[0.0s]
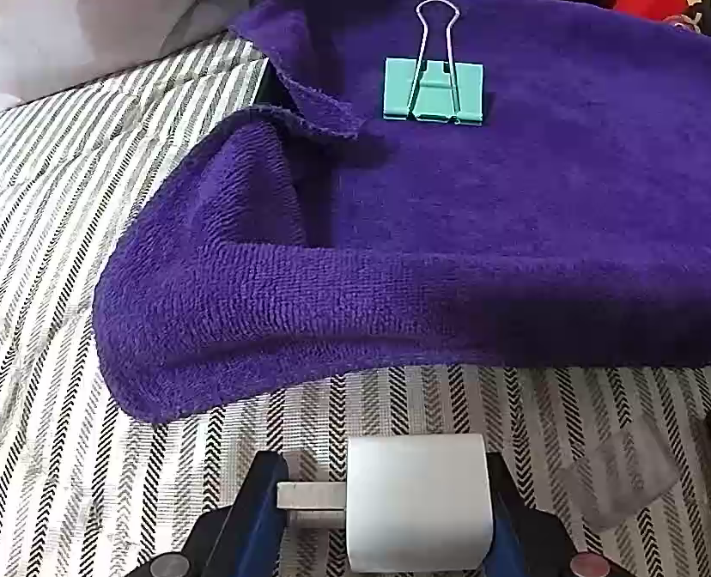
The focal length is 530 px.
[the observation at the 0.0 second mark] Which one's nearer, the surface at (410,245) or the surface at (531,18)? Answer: surface at (410,245)
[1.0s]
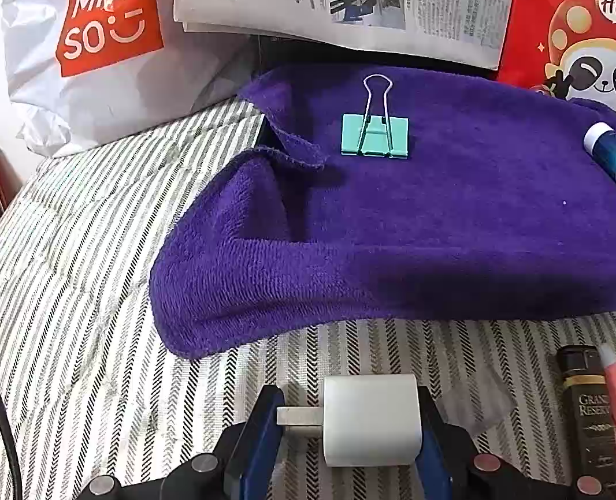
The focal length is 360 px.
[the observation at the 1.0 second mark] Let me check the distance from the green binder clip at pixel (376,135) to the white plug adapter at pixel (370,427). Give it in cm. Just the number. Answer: 17.4
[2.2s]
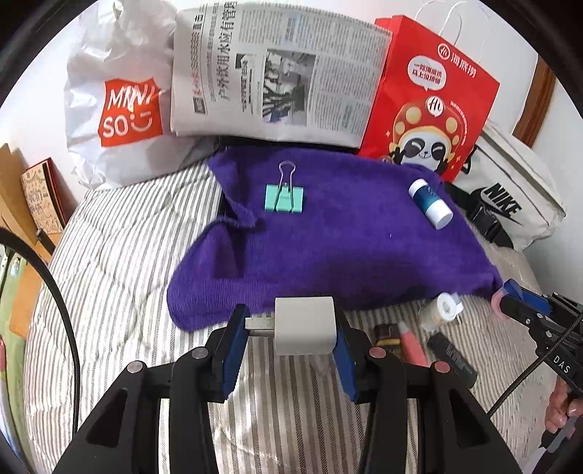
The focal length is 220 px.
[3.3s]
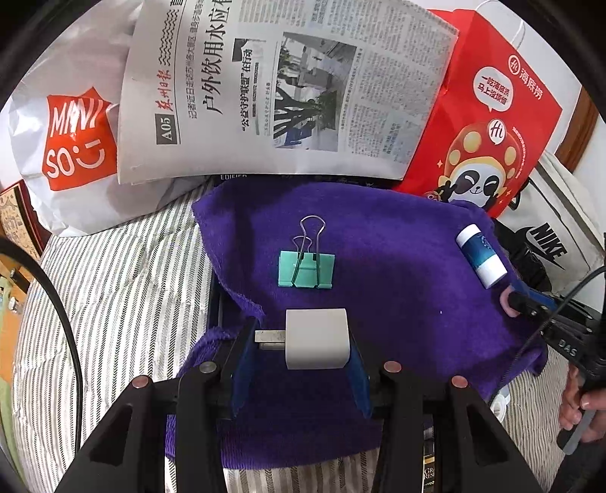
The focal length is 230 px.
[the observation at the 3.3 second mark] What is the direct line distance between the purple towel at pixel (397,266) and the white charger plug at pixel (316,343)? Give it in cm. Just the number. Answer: 14.5
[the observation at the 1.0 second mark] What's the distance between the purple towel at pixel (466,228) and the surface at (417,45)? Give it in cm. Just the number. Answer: 16.8
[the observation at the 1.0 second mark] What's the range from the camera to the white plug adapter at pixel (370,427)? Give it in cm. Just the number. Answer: 8.9
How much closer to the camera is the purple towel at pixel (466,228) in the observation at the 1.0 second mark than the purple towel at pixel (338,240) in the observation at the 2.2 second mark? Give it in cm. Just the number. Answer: 6.0
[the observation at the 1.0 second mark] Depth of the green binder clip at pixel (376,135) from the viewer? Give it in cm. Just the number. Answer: 21.1
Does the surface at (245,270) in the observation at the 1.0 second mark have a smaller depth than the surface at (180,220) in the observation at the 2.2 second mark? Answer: yes
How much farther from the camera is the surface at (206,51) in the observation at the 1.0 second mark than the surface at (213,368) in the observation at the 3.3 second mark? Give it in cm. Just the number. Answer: 17.1
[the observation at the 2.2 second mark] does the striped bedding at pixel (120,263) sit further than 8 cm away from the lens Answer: yes
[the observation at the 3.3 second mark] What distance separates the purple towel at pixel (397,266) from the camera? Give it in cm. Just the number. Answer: 20.8
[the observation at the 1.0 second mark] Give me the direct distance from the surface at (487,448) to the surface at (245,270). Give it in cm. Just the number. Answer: 10.7
